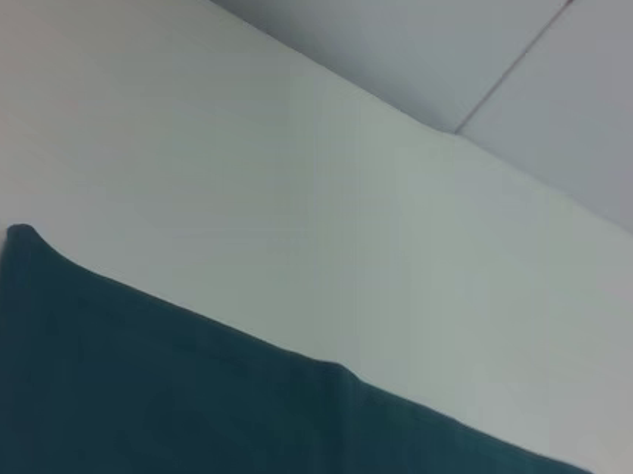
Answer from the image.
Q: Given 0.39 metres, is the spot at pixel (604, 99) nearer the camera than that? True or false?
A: false
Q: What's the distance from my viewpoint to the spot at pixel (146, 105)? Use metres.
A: 0.568 metres
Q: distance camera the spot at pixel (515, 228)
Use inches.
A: 31.5 inches
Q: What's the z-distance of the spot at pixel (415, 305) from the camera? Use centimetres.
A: 58.7 centimetres
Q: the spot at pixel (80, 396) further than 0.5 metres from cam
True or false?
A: false
